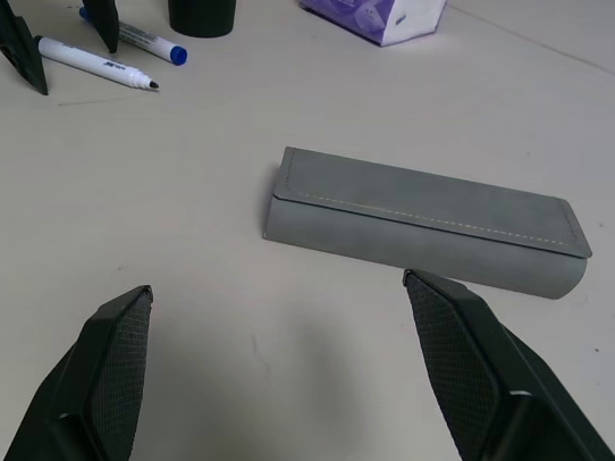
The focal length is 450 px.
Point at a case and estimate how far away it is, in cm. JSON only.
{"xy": [422, 221], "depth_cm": 21.8}
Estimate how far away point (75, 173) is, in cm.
26.4
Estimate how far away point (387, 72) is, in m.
0.40
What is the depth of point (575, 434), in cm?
6.9
